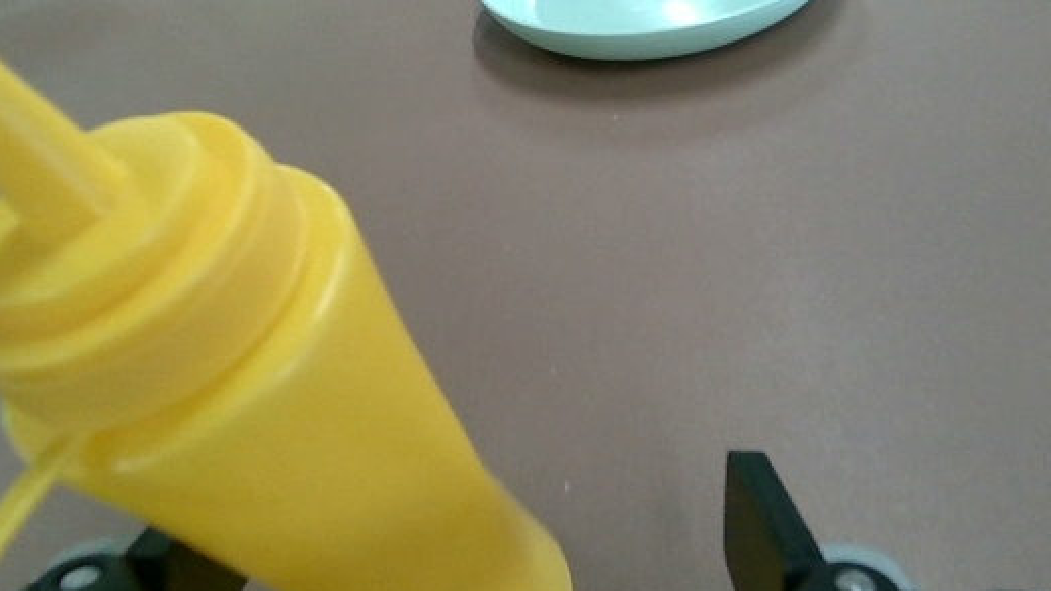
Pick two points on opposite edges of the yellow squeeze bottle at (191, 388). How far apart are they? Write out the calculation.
True span ≈ 4.3 cm
Endpoints: (125, 509), (310, 176)
Span in the image = sqrt((310 - 125)^2 + (509 - 176)^2) = 381 px
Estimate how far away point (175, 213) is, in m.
0.08
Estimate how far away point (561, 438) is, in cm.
22.7
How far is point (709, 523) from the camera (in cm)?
20.0
